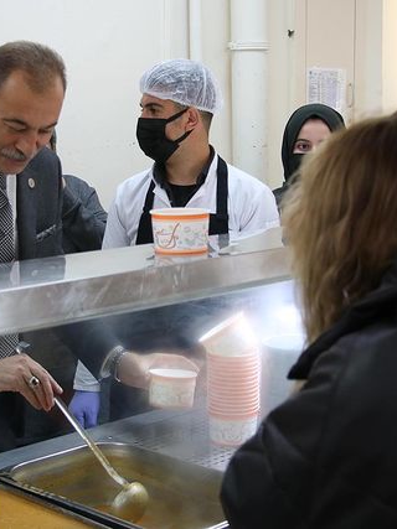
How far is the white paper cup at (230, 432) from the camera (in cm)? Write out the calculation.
Edge pixels: (208, 427), (257, 426)
True size ≈ 11.4 cm
Size in the image = sqrt((257 - 208)^2 + (427 - 426)^2) = 49 px
Focal length ≈ 890 px
Depth = focal length * true size / size in the image = 890 * 11.4 / 49 = 207.1 cm
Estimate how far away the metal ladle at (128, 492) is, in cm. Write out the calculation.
Edge pixels: (54, 402), (148, 501)
True size ≈ 28.6 cm
Size in the image = sqrt((148 - 54)^2 + (501 - 402)^2) = 137 px
Depth = focal length * true size / size in the image = 890 * 28.6 / 137 = 185.8 cm
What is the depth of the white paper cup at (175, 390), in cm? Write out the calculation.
Edge pixels: (147, 389), (195, 388)
True size ≈ 11.4 cm
Size in the image = sqrt((195 - 147)^2 + (389 - 388)^2) = 48 px
Depth = focal length * true size / size in the image = 890 * 11.4 / 48 = 211.4 cm
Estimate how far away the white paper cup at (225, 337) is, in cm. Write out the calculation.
Edge pixels: (205, 352), (251, 325)
True size ≈ 12.4 cm
Size in the image = sqrt((251 - 205)^2 + (352 - 325)^2) = 53 px
Depth = focal length * true size / size in the image = 890 * 12.4 / 53 = 208.2 cm
